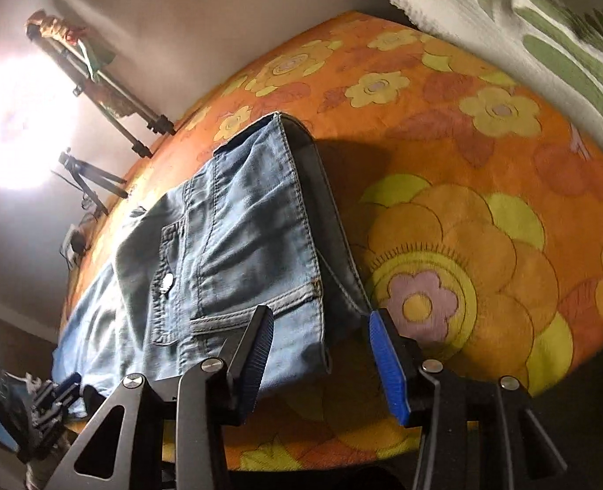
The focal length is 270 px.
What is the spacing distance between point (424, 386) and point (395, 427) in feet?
0.18

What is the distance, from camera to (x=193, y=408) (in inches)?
2.25

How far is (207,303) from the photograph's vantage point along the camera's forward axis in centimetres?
15.4

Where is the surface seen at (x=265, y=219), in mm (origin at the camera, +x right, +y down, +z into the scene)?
(-21, -15, 157)

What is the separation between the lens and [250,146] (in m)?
0.20

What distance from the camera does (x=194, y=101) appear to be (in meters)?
0.53

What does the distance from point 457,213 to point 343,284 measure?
0.08 metres

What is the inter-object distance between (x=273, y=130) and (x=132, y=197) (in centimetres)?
42.4

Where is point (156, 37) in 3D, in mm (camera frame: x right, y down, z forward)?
(-305, -422, 380)

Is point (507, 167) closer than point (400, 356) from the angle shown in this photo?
No

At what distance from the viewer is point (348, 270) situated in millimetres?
142

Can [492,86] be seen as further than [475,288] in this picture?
Yes

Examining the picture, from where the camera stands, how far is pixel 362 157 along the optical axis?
7.51 inches

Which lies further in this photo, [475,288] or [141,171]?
[141,171]

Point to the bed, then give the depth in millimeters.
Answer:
(494, 232), 119 millimeters

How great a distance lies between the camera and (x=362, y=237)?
16.1 centimetres

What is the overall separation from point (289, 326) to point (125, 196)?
21.37 inches

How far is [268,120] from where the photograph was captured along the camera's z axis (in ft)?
0.64

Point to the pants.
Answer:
[238,249]
